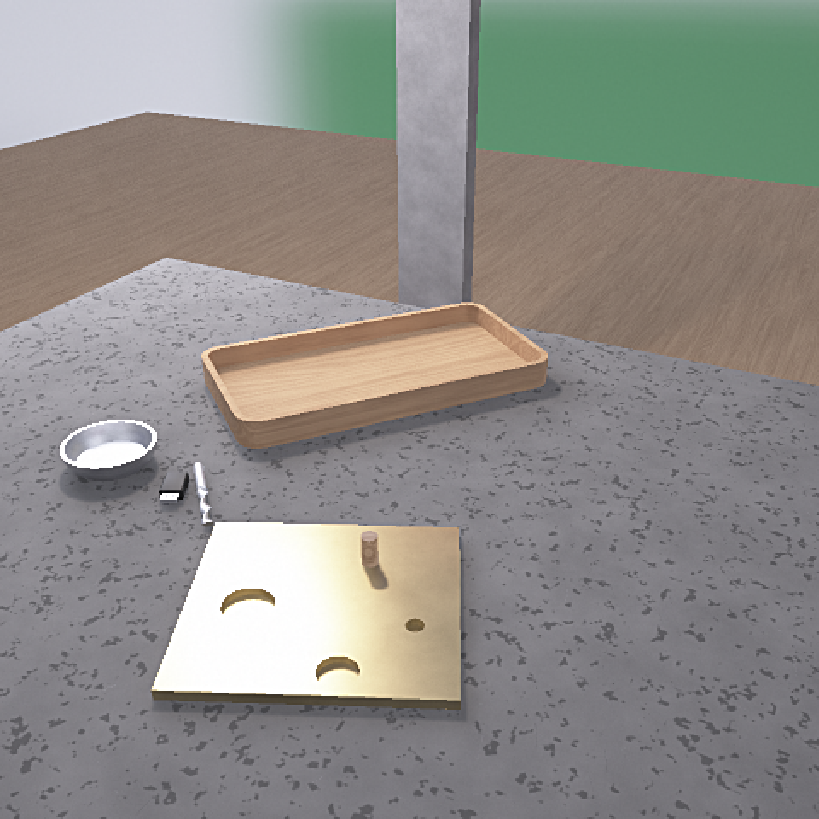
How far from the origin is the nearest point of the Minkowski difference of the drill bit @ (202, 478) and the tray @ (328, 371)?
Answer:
around 5.0 cm
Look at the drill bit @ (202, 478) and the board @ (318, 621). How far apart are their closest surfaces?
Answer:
around 0.4 cm
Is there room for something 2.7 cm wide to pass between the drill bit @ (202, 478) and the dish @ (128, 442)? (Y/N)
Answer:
Y
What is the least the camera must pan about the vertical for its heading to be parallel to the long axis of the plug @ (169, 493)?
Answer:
around 1°
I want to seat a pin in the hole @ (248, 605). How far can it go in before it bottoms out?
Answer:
around 0.7 cm
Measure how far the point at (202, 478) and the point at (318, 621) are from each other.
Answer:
around 21.0 cm
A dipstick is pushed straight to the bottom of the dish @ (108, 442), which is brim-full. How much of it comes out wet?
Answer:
around 1.6 cm
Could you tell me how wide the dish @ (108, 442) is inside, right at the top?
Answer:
around 7.5 cm
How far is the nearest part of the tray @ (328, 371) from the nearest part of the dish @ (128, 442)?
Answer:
around 7.0 cm
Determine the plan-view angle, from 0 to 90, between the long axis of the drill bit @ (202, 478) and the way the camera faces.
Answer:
around 16°
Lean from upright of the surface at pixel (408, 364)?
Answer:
around 90°
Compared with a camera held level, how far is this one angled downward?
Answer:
around 29°
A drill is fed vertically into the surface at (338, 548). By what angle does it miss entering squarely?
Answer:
around 0°
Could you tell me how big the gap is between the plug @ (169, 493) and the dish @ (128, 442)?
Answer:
around 2.5 cm
